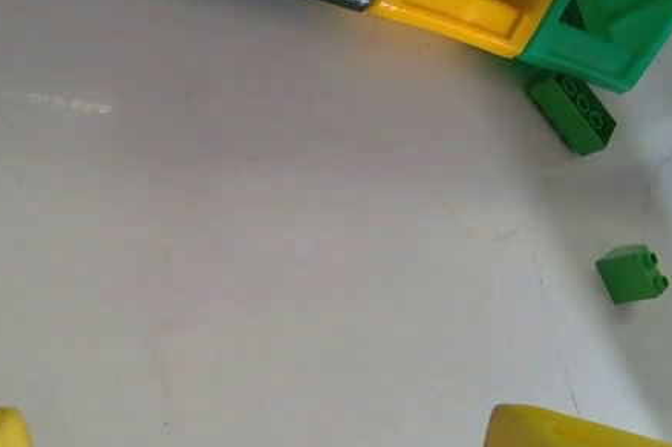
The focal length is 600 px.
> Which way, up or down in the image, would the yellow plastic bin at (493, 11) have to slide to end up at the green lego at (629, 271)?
Down.
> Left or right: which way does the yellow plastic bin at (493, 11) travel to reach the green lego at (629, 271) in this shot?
Right.
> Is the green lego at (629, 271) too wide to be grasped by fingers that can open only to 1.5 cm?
Yes.
